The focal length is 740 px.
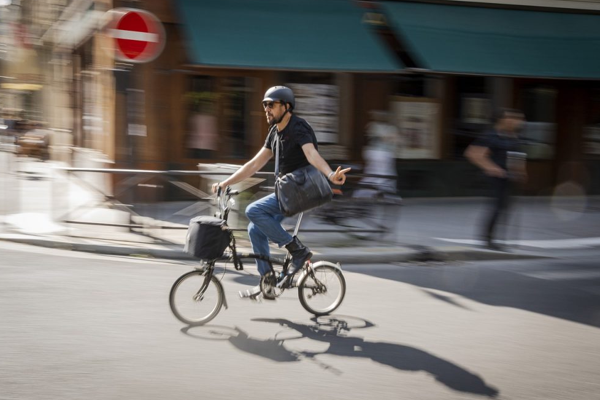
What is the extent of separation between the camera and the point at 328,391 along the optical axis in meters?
4.21

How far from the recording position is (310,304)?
5.95 meters

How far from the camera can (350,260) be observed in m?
8.44

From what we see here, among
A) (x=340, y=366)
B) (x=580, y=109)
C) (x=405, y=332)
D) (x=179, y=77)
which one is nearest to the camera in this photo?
(x=340, y=366)

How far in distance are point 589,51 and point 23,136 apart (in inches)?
698

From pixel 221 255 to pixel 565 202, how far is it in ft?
36.0

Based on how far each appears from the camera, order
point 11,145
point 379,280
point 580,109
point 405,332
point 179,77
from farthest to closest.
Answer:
point 11,145
point 580,109
point 179,77
point 379,280
point 405,332

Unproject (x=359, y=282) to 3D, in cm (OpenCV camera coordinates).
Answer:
(60, 82, 737)

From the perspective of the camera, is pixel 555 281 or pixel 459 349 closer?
pixel 459 349

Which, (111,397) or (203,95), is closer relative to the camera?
(111,397)

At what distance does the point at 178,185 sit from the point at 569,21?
10079 millimetres

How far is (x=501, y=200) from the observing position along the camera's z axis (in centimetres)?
937

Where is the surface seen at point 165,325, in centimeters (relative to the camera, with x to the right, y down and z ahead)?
(-100, 93, 550)

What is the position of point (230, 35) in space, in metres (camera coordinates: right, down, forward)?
(-1.19, -2.83, 12.72)

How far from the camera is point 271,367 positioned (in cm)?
462

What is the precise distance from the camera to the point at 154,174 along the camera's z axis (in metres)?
9.06

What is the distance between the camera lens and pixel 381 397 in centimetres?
413

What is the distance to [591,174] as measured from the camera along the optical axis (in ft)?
52.1

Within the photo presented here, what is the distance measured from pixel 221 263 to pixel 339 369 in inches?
66.8

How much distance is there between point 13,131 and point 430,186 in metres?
20.0

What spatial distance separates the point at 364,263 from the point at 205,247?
3473mm

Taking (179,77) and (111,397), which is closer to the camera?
(111,397)

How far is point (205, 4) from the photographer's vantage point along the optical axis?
12950 millimetres
